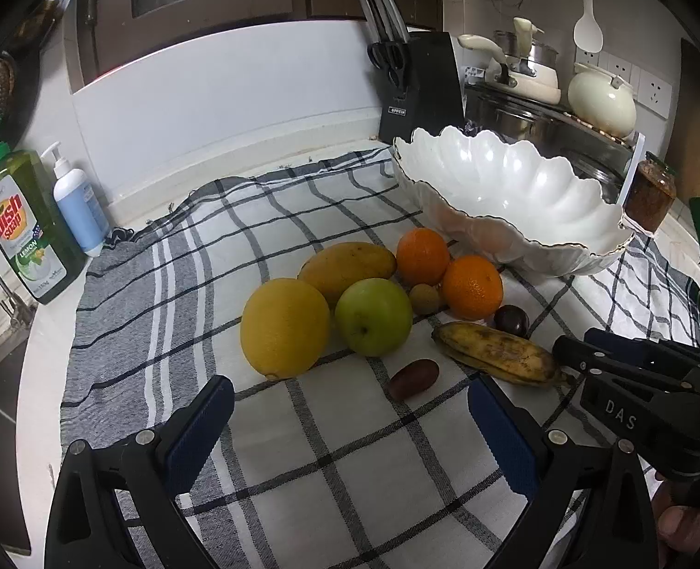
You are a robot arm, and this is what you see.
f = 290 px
Is the rack at [550, 114] in excess of 20 centimeters from the lens? (yes/no) yes
Is the mango at [347, 267] in excess of 10 centimeters from the lens? (yes/no) yes
Is the yellow citrus at [285, 334] in excess of 36 centimeters from the lens? (yes/no) no
Is the small reddish fruit at [414, 379] in excess of 12 centimeters from the lens? (yes/no) yes
Is the green apple at [373, 315] in excess of 12 centimeters from the lens? (yes/no) yes
Is the knife block at [419, 84] in excess of 20 centimeters from the lens? (yes/no) yes
For this image, is pixel [444, 446] less than 9 centimeters away from the camera? (yes/no) no
Do you think pixel [168, 440] or pixel [322, 368] is closer to the camera? pixel [168, 440]
